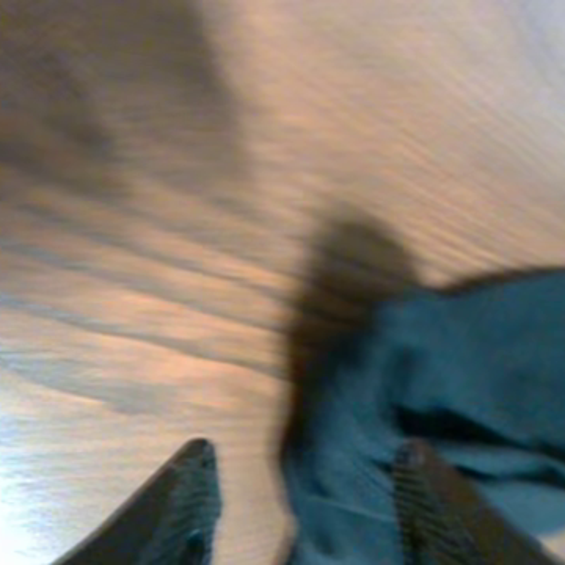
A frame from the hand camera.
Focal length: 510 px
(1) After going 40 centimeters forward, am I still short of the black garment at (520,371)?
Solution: No
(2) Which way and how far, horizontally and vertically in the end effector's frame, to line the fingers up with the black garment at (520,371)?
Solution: 13.1 centimeters right, 11.4 centimeters down
